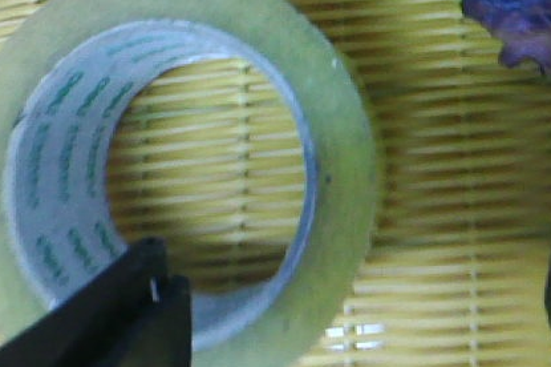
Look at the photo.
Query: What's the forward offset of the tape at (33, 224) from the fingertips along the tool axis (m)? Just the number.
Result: 0.053
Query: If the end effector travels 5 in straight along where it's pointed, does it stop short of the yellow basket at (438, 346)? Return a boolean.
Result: False
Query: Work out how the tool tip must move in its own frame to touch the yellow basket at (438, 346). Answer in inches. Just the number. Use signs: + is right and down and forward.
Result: [0.9, 2.8, 2.6]
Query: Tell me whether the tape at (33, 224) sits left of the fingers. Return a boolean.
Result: True
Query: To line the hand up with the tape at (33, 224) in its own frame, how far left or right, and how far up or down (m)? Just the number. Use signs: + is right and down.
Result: [-0.087, 0.020]
